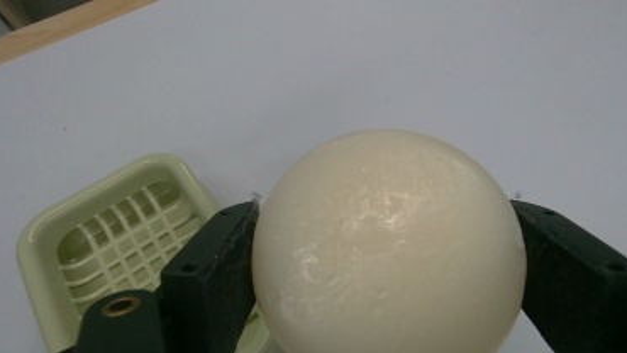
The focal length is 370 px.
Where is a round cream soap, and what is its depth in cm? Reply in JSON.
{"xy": [390, 258], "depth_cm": 7.2}
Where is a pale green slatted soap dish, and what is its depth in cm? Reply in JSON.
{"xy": [97, 245], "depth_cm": 18.5}
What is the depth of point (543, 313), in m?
0.083
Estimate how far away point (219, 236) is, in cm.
7.9
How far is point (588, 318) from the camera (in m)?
0.069
